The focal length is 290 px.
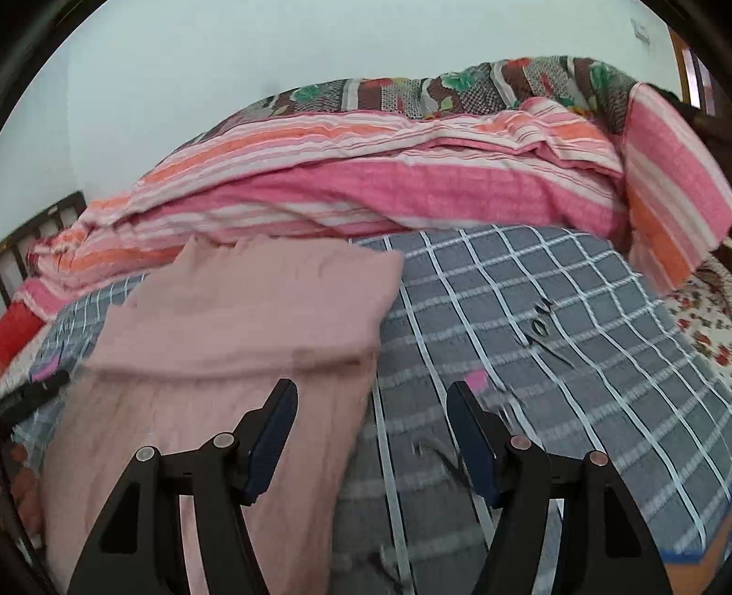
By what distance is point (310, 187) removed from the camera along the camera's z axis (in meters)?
0.336

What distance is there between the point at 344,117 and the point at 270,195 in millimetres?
173

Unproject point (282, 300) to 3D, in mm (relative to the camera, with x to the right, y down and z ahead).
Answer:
(-80, 2, 263)

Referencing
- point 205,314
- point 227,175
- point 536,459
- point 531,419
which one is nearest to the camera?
point 536,459

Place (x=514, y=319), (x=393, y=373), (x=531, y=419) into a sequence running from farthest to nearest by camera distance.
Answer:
(x=514, y=319)
(x=393, y=373)
(x=531, y=419)

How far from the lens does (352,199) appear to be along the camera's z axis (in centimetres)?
33.6

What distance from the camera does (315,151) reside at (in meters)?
0.329

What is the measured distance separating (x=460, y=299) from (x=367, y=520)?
0.649ft

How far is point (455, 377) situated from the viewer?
0.592ft

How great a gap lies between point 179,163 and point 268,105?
19.9 centimetres

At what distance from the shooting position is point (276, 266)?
1.024ft

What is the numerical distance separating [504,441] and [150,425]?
0.229m

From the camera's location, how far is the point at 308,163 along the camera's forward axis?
0.333 metres

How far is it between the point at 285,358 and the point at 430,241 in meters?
0.202

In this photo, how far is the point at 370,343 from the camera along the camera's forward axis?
0.201 m

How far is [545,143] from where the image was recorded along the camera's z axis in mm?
275

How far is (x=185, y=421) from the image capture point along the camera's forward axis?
0.161 meters

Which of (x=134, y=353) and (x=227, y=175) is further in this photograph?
(x=227, y=175)

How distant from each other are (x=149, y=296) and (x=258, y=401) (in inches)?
10.48

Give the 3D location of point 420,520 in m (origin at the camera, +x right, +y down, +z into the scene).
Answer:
(0.025, 0.103, 0.101)

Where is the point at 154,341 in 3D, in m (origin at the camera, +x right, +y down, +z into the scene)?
(-0.224, 0.043, 0.238)

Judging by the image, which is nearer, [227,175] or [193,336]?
[193,336]

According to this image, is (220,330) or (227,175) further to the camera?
(227,175)
